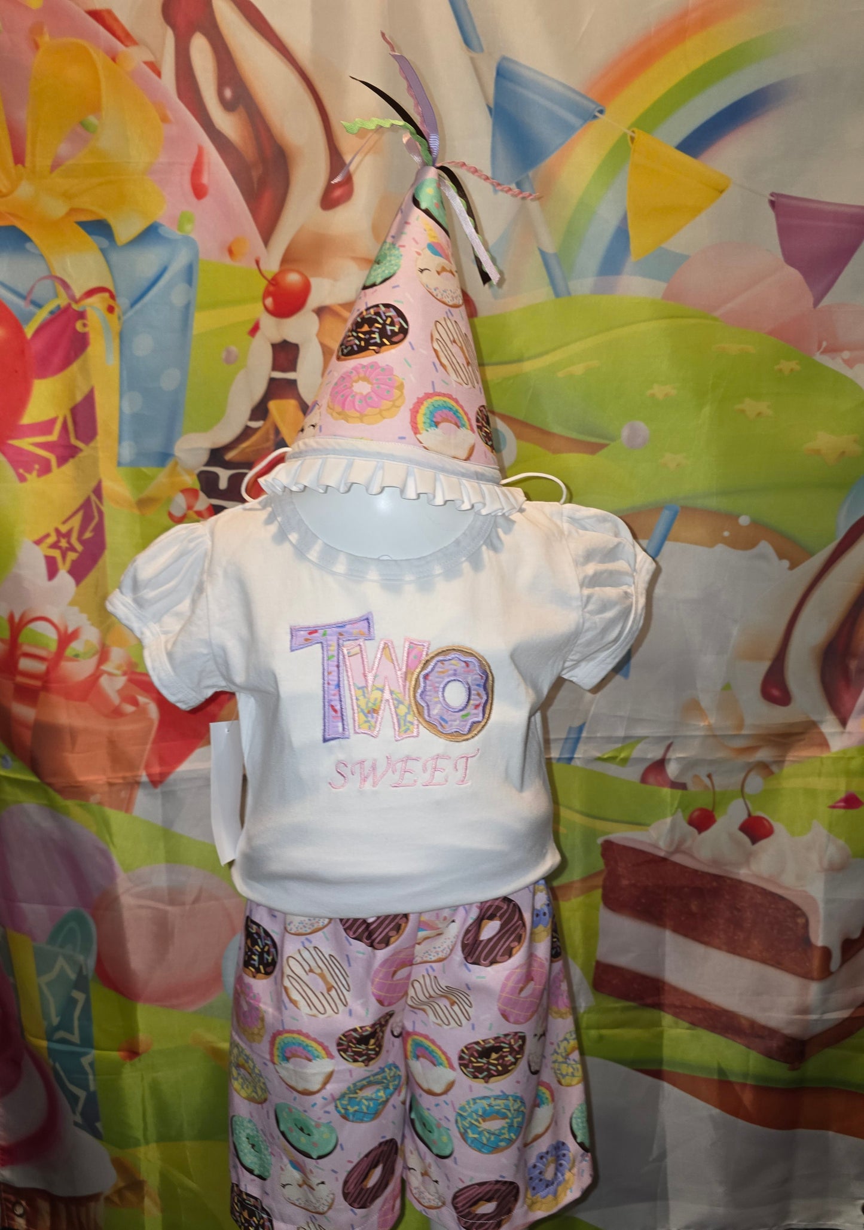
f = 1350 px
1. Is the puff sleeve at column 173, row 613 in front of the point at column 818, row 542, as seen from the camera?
Yes
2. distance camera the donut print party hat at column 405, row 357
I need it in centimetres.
98.8
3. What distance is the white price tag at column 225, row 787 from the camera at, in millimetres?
1100
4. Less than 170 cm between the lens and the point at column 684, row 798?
Yes
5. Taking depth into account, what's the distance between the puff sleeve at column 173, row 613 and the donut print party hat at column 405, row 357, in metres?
0.271
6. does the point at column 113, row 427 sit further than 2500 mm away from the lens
No
